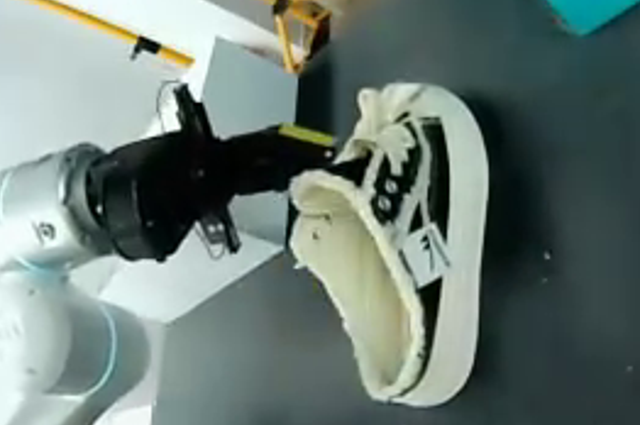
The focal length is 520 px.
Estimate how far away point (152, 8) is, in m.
2.046
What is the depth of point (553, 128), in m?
0.329
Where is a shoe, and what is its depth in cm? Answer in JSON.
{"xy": [401, 267], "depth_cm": 32.0}
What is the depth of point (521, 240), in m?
0.330
